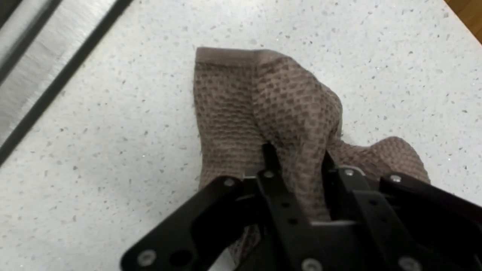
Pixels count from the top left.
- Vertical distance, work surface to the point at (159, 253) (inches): 4.5
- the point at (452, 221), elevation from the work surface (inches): 4.2
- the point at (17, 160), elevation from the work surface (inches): 0.0
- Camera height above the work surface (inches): 7.5
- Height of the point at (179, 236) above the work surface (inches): 4.3
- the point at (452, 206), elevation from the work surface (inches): 4.1
